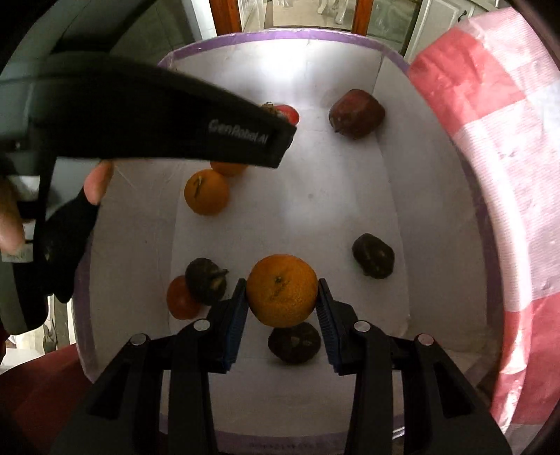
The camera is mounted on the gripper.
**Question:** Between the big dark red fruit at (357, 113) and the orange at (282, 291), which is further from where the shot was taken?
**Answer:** the big dark red fruit

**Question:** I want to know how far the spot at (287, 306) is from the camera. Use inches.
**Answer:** approximately 3.8 inches

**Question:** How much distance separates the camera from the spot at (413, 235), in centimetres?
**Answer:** approximately 17.0 centimetres

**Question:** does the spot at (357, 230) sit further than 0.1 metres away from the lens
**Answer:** yes

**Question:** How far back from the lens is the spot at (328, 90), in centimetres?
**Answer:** approximately 22.6 centimetres

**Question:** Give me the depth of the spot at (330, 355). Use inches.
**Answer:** approximately 2.8 inches

